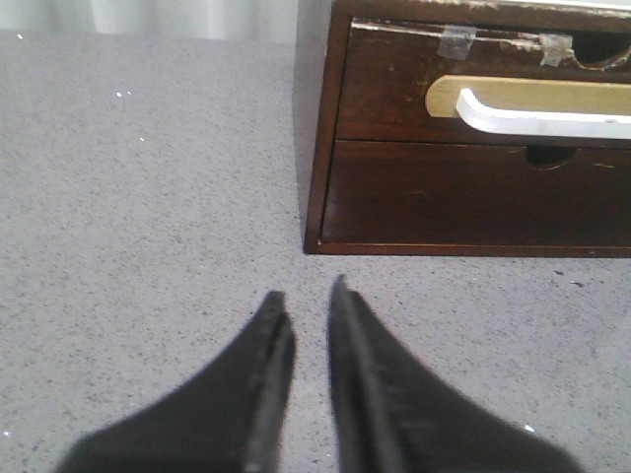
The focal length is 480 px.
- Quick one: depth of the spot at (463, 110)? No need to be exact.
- Somewhere near 31 cm.
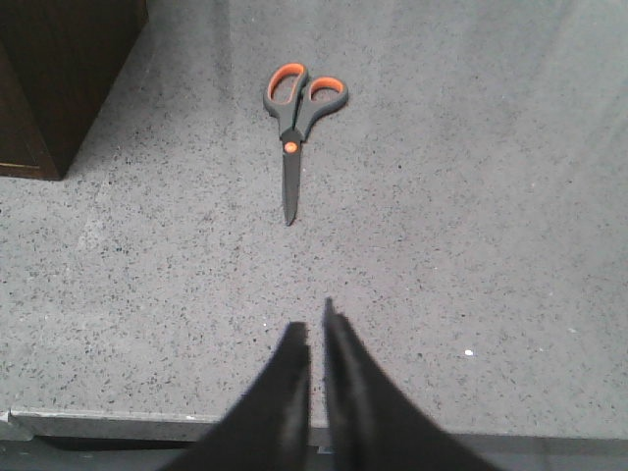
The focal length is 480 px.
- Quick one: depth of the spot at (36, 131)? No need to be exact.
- Somewhere near 33 cm.
